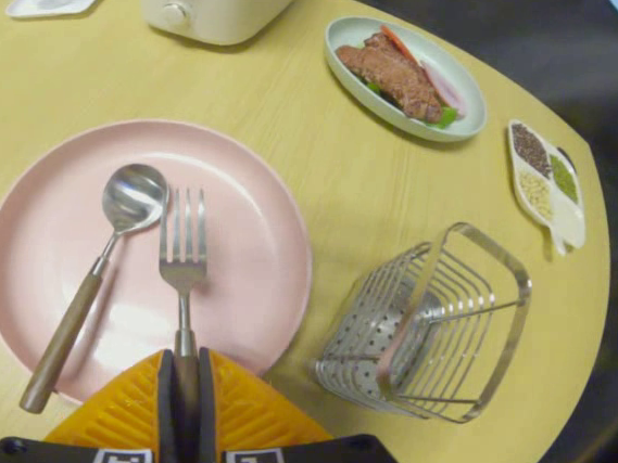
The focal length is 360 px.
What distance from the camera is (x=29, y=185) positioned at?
6.99 inches

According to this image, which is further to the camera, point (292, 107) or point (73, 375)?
point (292, 107)

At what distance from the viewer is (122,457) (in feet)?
0.187

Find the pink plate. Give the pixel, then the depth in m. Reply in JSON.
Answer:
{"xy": [250, 245], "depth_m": 0.231}

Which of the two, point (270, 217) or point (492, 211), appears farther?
point (492, 211)

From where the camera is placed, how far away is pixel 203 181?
0.238 metres

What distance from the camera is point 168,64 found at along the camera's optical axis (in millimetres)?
290

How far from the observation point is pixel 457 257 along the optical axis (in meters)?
0.293

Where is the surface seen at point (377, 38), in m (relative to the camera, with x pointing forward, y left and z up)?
(0.362, -0.102, 0.254)

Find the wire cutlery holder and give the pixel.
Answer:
[424, 321]

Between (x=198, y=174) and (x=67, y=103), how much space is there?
0.153 meters

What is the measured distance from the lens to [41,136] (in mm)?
221

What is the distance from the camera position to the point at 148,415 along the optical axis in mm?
85

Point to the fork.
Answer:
[183,245]

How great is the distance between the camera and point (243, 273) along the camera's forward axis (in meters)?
0.223

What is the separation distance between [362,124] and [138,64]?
0.743 ft

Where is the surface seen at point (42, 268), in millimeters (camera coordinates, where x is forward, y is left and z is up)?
(180, 167, -30)

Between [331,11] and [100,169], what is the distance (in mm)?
419

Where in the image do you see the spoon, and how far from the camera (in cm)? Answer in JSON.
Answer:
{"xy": [98, 267], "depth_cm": 17.6}

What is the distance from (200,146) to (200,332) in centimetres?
14.6
